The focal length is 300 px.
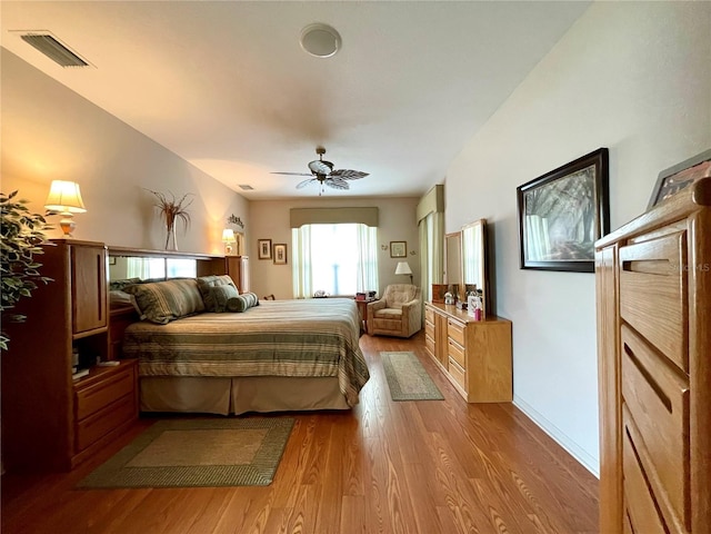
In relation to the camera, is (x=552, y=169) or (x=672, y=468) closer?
(x=672, y=468)

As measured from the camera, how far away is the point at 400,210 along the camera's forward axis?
6.44m

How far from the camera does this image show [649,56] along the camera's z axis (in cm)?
141

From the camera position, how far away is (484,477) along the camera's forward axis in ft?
5.84

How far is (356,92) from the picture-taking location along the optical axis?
2.55 meters

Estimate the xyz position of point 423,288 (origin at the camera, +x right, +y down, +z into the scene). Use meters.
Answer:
(1.35, 0.43, 6.00)

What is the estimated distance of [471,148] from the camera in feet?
11.5

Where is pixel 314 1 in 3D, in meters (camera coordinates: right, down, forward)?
(-0.22, -1.47, 1.68)

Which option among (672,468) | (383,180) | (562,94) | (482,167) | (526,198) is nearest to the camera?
(672,468)

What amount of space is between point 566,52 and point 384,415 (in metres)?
2.92

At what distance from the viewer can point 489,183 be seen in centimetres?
312

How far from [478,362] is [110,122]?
4049 millimetres

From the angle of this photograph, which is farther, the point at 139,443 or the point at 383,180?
the point at 383,180

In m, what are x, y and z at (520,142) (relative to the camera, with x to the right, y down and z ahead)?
(1.36, -1.02, 2.51)

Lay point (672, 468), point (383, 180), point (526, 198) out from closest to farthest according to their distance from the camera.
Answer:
1. point (672, 468)
2. point (526, 198)
3. point (383, 180)

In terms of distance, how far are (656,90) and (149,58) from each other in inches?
116

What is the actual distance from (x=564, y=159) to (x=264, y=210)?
5.57 meters

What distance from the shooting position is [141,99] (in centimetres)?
258

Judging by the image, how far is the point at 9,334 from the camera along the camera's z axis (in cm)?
190

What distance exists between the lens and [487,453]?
79.2 inches

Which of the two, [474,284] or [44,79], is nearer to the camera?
[44,79]

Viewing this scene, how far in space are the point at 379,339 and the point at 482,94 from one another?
3.90 metres

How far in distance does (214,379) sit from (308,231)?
4.23 metres
